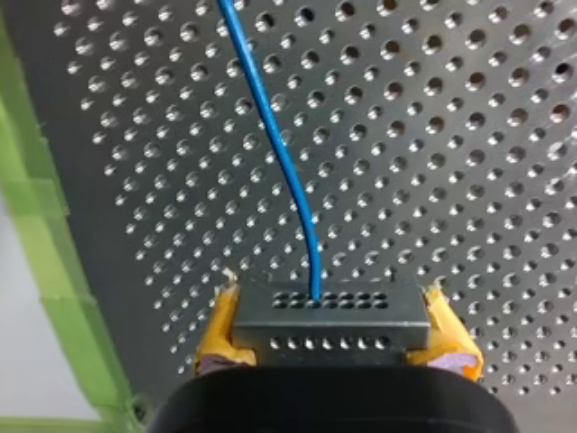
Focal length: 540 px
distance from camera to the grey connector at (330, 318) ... 11.4 centimetres
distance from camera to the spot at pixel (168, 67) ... 29.5 centimetres
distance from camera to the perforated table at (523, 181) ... 28.5 centimetres
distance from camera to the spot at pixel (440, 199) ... 30.1 centimetres
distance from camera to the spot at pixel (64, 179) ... 34.4 centimetres
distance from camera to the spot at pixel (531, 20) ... 24.8 centimetres
